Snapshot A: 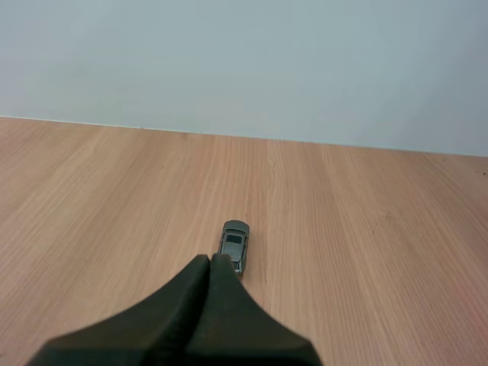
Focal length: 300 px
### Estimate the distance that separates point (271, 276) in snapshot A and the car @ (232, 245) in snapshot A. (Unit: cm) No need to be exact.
4

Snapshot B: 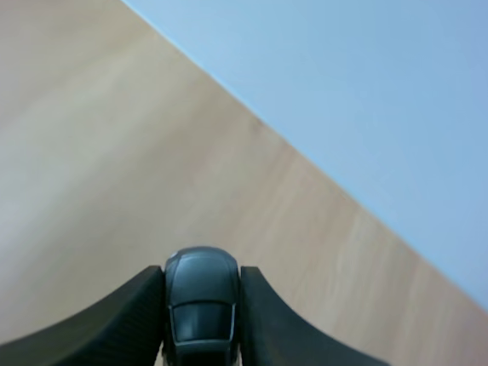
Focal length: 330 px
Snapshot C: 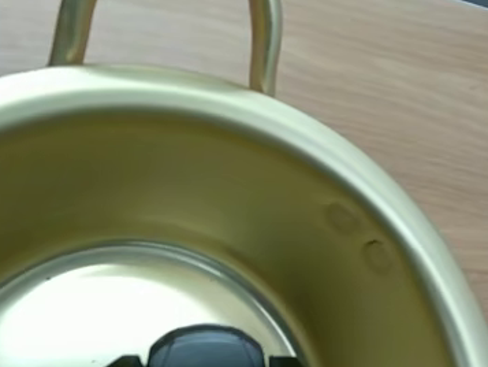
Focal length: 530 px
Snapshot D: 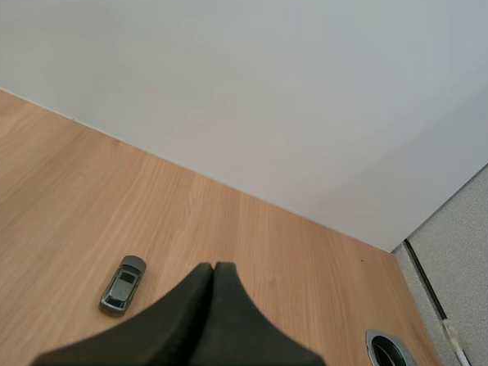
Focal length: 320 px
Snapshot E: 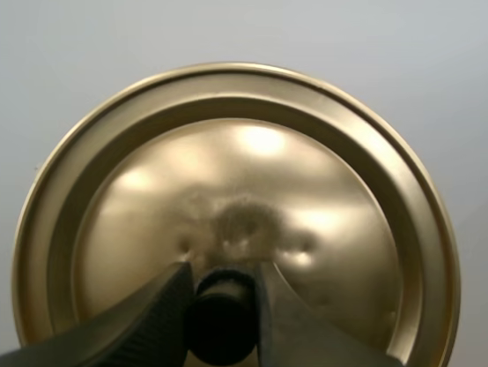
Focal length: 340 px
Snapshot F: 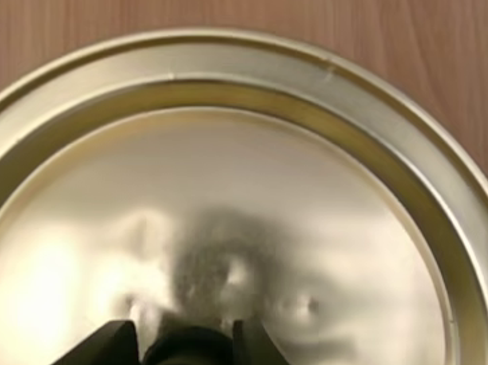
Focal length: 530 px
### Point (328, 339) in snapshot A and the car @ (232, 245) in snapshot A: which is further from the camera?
car @ (232, 245) in snapshot A

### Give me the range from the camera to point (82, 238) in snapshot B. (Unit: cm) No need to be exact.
22

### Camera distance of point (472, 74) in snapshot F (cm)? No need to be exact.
21

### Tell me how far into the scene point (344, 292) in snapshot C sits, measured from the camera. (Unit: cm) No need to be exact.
16

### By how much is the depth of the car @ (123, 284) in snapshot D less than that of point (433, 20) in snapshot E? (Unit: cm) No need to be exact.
15

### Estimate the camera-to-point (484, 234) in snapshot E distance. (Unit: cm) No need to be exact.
50

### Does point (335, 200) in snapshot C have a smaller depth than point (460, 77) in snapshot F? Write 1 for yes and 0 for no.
1

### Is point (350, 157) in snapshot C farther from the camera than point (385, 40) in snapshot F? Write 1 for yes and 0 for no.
0

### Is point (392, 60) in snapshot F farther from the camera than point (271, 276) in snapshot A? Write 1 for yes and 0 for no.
0

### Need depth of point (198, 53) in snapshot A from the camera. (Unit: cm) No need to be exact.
40

